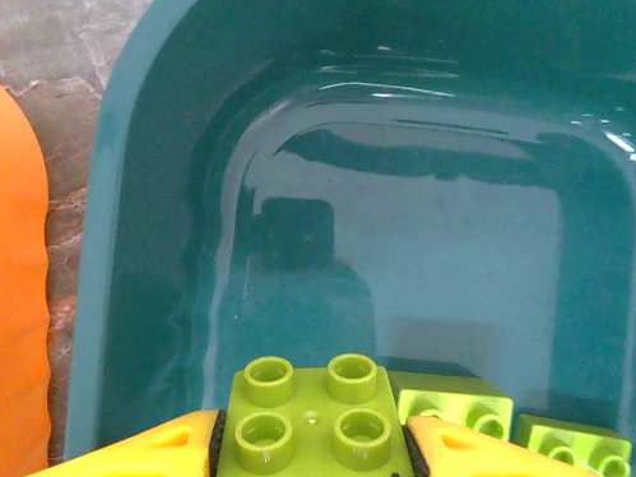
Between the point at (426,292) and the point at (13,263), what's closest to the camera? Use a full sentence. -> Of the point at (426,292) and the point at (13,263), the lower depth value goes to the point at (13,263).
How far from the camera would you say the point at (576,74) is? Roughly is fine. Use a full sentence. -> The point at (576,74) has a depth from the camera of 13 cm.
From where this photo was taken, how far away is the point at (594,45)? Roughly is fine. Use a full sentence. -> The distance from the camera to the point at (594,45) comes out to 12 cm.
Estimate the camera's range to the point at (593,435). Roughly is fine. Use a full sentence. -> The depth of the point at (593,435) is 14 cm.
